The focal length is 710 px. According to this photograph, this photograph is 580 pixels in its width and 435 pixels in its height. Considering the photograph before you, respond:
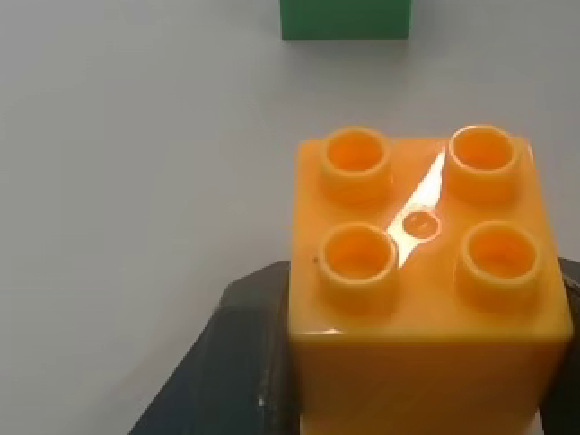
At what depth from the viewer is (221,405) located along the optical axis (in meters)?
0.066

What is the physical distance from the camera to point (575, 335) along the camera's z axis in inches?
2.98

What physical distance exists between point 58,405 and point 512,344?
0.068 metres

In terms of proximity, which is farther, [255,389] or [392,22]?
[392,22]

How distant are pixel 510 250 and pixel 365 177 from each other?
0.063ft

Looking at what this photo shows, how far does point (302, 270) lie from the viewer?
0.271 ft

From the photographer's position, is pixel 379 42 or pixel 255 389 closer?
pixel 255 389

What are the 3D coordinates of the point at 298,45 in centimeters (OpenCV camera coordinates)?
(0.2, -4.2, 17.4)

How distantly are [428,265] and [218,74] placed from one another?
100 millimetres

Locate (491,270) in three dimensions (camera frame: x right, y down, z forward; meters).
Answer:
(0.023, 0.006, 0.079)

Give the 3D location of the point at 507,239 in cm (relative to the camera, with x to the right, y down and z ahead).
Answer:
(2.4, 0.3, 7.8)

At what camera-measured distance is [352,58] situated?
17.0cm

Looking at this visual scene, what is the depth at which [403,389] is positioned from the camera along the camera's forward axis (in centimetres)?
8.4

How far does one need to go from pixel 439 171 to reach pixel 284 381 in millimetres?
35

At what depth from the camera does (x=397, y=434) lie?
9.1 cm

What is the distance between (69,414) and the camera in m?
0.106

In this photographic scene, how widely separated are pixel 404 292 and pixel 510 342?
0.013 meters

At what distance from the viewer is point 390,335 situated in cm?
7.6

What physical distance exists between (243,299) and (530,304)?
3.2 centimetres

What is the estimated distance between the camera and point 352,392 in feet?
0.277

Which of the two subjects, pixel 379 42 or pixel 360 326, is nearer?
pixel 360 326
